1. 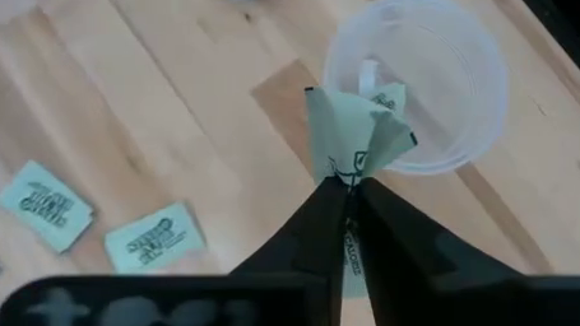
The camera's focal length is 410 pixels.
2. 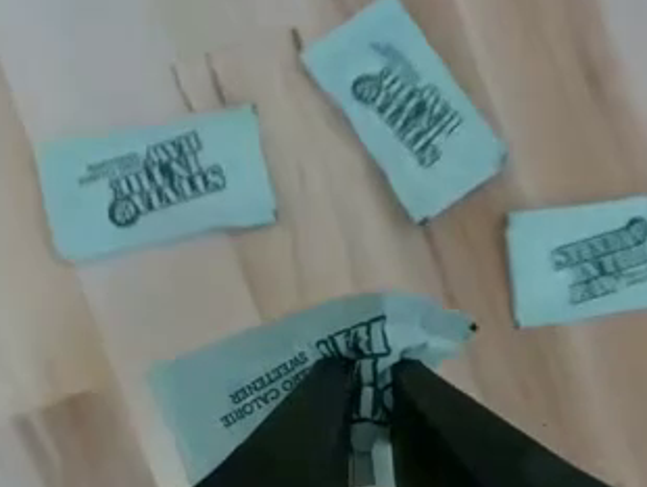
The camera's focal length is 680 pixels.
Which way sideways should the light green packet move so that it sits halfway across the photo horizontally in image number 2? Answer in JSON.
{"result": "left"}
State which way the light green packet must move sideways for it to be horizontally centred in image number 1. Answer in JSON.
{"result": "right"}
